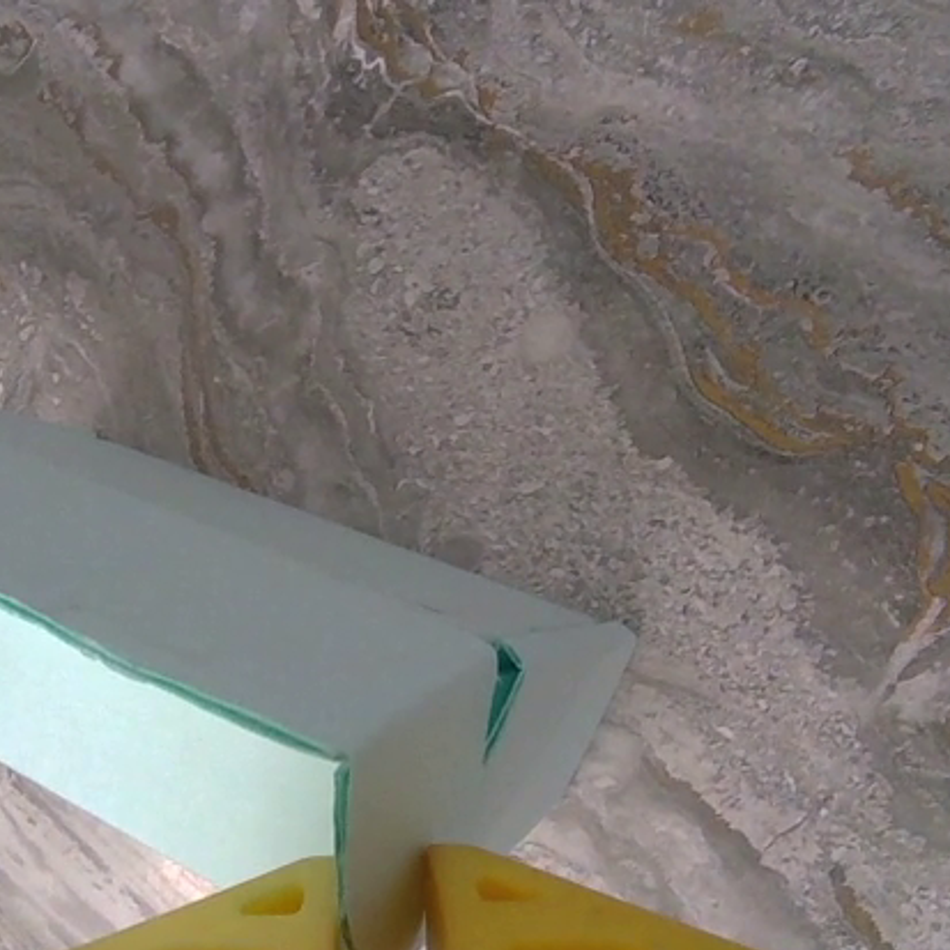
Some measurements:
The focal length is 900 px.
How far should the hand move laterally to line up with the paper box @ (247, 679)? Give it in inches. 0.6 left
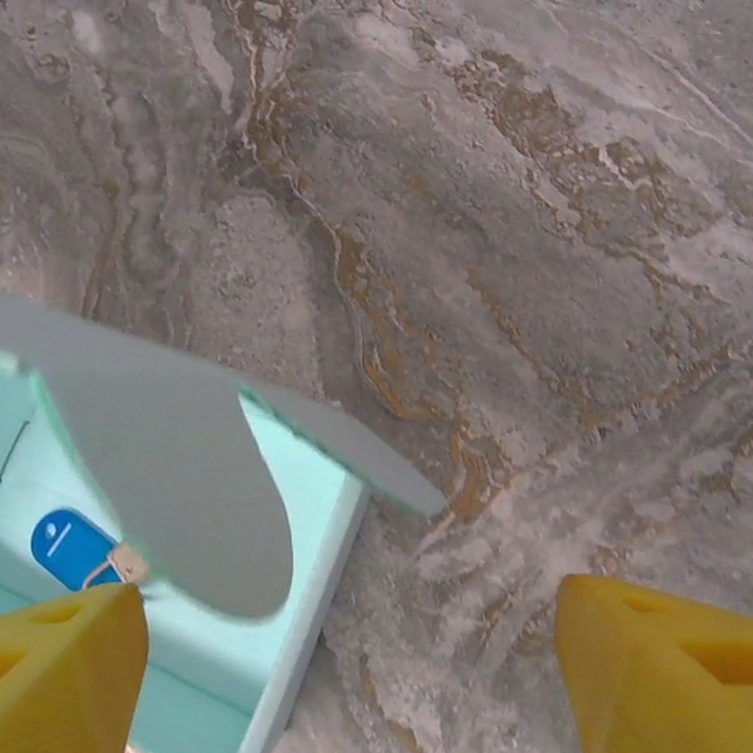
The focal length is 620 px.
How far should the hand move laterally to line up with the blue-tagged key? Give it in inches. 4.2 left
